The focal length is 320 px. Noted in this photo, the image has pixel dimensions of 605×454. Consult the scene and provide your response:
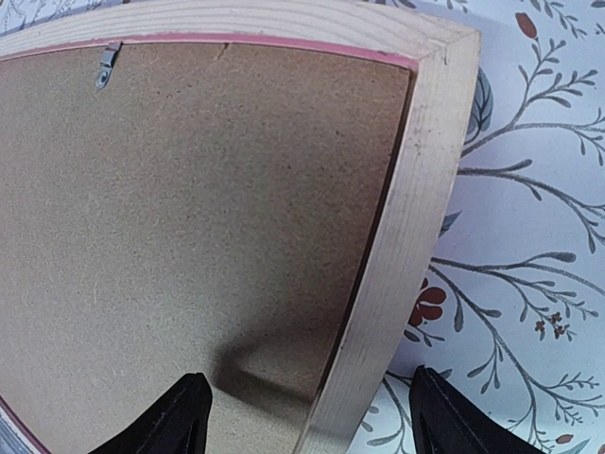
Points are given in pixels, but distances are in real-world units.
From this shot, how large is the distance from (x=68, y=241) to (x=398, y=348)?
140 mm

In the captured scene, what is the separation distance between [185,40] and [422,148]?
0.09 metres

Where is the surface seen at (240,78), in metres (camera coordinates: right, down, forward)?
(-0.020, -0.045, 0.091)

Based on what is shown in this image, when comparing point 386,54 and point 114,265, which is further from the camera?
point 114,265

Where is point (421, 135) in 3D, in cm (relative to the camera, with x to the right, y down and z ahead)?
(3.0, -2.3, 7.7)

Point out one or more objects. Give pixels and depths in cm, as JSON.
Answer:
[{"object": "backing", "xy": [208, 208], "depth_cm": 9.8}]

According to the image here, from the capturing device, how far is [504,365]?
8.6cm

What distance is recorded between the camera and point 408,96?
0.258 feet

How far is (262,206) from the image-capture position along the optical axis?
0.09 meters

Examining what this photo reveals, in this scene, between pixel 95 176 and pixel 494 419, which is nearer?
pixel 494 419

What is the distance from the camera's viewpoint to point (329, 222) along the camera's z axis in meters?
0.09

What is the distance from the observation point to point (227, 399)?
0.337 feet

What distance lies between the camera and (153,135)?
0.329 ft

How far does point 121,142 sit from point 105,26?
0.182 ft

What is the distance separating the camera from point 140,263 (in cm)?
10.6

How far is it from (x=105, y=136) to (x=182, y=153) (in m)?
0.04

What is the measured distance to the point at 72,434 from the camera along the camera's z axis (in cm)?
13.9
